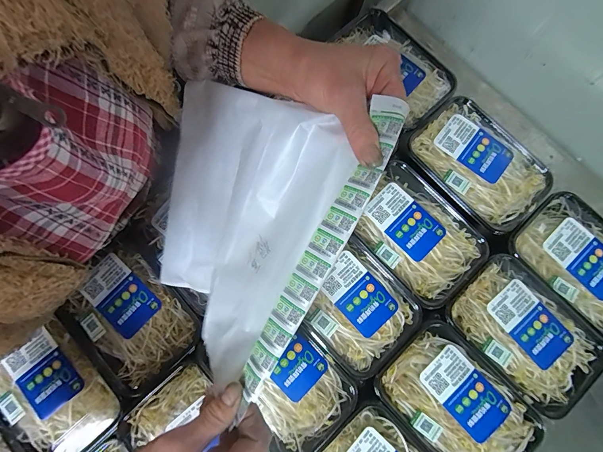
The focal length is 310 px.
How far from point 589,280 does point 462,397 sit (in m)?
0.227

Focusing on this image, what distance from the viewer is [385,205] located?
42.3 centimetres

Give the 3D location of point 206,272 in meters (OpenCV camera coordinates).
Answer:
(-0.118, 0.057, 0.389)

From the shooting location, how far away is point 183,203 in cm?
36.4

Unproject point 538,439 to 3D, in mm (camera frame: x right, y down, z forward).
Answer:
(281, 253, 371)

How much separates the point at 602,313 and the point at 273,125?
48.5 cm

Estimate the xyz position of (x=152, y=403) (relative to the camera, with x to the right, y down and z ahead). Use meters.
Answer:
(-0.182, 0.217, 0.383)

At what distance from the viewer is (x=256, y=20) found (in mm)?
271

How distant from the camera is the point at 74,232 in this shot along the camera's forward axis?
0.246 m

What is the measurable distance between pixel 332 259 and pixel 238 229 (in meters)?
0.111

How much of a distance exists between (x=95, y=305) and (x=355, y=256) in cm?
33.5

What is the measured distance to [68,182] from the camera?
18.6cm

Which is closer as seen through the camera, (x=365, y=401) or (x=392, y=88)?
(x=392, y=88)

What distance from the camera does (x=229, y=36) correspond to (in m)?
0.278

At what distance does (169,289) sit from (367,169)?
302 mm

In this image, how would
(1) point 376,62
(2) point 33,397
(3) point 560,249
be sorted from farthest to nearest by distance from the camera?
1. (3) point 560,249
2. (2) point 33,397
3. (1) point 376,62

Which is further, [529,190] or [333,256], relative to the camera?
[529,190]

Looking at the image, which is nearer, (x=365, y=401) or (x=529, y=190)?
(x=365, y=401)

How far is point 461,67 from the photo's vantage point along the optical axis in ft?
1.831

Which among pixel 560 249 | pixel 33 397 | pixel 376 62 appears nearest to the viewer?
pixel 376 62

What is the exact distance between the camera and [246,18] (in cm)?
27.2

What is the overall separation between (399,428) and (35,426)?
0.437 metres

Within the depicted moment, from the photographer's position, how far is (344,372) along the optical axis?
379mm
